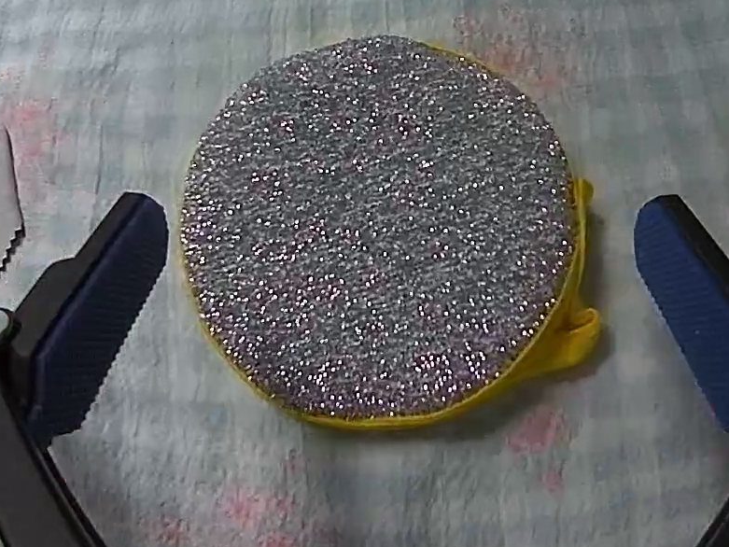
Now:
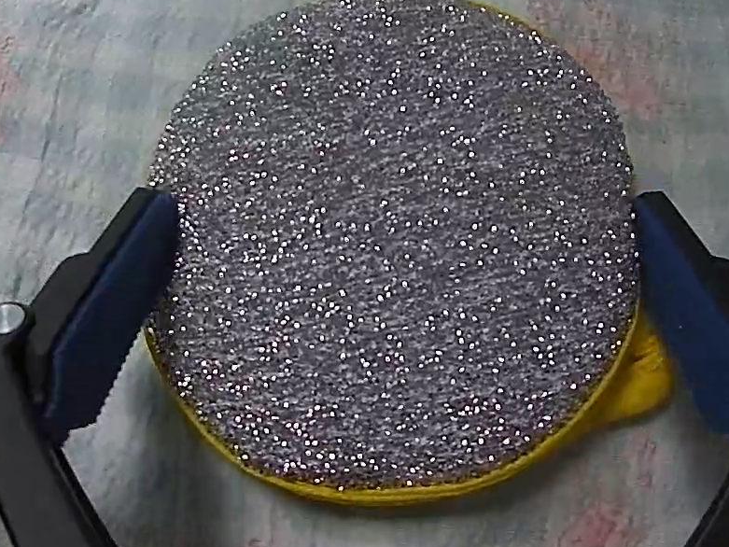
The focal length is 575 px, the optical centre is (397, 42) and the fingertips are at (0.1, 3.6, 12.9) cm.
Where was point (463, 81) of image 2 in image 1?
[424, 117]
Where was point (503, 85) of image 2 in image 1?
[455, 117]
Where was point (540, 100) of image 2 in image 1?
[483, 126]
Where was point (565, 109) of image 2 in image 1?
[502, 131]
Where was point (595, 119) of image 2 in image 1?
[527, 135]
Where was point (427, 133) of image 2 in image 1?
[398, 159]
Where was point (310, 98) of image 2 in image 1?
[312, 133]
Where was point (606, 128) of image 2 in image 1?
[535, 141]
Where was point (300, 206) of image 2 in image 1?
[309, 218]
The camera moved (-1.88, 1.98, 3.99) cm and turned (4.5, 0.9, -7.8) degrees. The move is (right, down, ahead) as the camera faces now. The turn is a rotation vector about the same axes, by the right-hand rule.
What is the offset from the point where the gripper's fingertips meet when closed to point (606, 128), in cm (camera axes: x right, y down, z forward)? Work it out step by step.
Same point in image 1: (535, 141)
Lens distortion: too large to triangulate
Depth by eye ~ 11.1 cm
Right of the camera ~ 4.3 cm
Down from the camera ~ 1.8 cm
From the fingertips = (right, down, depth) - fingertips = (4.3, 1.8, 11.1) - (0.1, 3.6, 12.9) = (4.2, -1.8, -1.8) cm
Between the fingers? no
